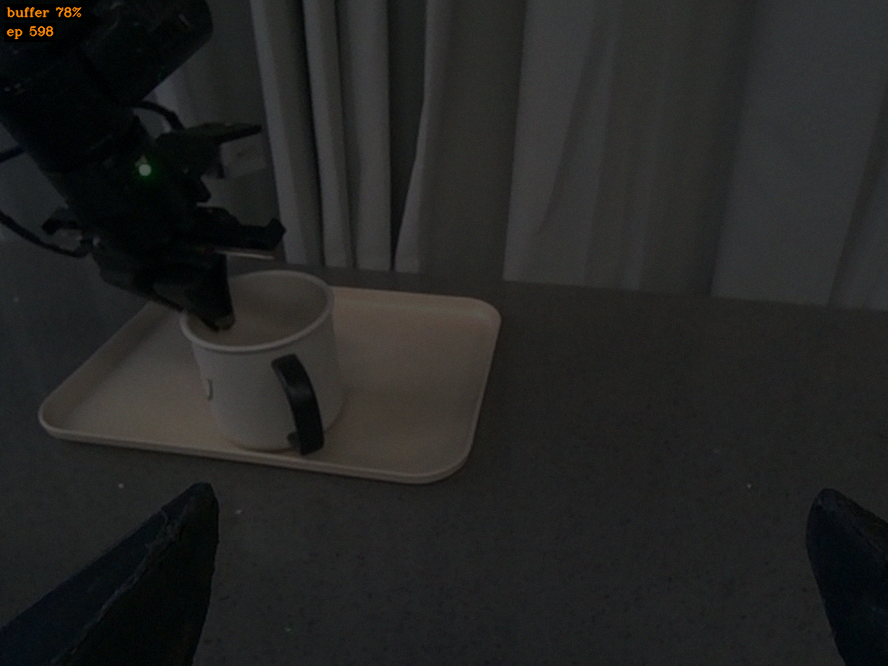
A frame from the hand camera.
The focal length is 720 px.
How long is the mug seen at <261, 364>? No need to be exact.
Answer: Approximately 12 centimetres.
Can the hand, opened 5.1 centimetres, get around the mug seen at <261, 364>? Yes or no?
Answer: No.
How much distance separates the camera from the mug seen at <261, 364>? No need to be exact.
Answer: Approximately 42 centimetres.
